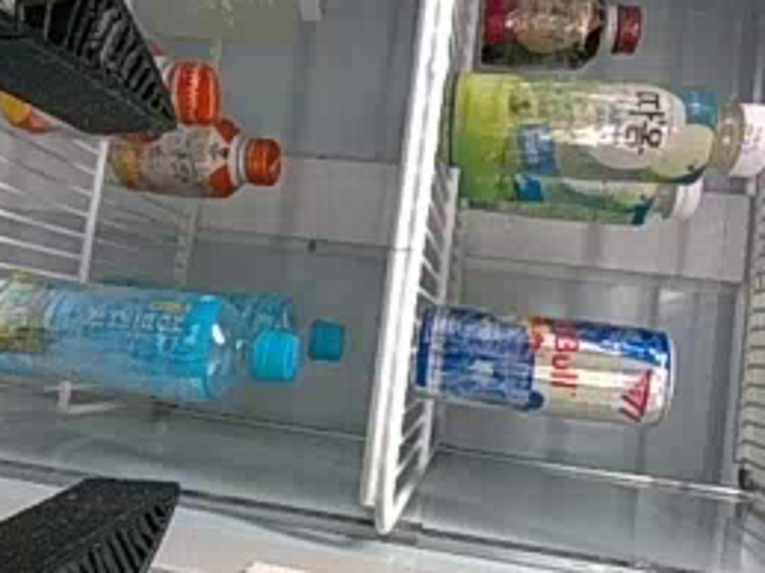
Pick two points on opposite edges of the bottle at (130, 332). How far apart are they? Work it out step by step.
Actual span ≈ 5.8 cm
Edge pixels: (123, 387), (136, 290)
Span in pixels = √((136 - 123)² + (387 - 290)²) = 98 px
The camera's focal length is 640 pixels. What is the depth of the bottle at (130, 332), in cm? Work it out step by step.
Distance = focal length × actual span / span in pixels = 640 × 5.8 / 98 = 37.9 cm
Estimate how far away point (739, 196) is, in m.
0.598
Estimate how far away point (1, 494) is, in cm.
32.9
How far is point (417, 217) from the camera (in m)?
0.302
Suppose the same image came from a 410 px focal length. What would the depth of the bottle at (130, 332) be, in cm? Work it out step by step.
Distance = focal length × actual span / span in pixels = 410 × 5.8 / 98 = 24.3 cm
